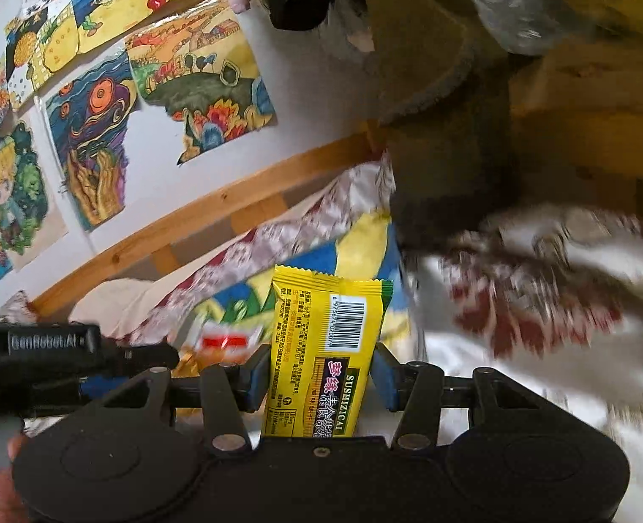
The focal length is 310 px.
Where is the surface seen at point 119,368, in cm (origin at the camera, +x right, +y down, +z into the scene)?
(-10.0, 5.2, 12.7)

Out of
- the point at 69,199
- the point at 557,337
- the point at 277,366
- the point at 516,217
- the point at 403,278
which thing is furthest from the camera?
the point at 69,199

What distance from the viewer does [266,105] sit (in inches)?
24.44

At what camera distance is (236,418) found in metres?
0.06

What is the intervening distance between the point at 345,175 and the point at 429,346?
0.35 metres

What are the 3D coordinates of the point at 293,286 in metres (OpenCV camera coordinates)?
(-0.011, 0.010, 0.125)

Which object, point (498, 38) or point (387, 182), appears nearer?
point (498, 38)

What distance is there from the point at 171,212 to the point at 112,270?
191 mm

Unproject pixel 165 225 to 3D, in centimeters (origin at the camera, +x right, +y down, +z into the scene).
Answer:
(-32.2, -7.8, 59.8)

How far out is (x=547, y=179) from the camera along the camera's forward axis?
26.8cm

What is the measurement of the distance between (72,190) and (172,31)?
43.8 centimetres

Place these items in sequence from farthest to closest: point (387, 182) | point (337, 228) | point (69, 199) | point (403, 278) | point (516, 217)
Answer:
point (69, 199) → point (337, 228) → point (387, 182) → point (403, 278) → point (516, 217)

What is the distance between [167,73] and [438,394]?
2.461ft

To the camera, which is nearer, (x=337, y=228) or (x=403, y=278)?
(x=403, y=278)

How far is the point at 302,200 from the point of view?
63.3 cm

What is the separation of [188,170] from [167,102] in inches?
6.55

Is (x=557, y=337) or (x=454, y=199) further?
(x=454, y=199)

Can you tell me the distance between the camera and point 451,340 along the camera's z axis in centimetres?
25.9

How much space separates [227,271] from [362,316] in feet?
1.46

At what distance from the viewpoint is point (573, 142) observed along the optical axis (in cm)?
21.9

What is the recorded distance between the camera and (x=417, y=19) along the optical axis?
0.670 feet

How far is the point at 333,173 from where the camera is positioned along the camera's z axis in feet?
2.07

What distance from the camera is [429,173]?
0.26 m
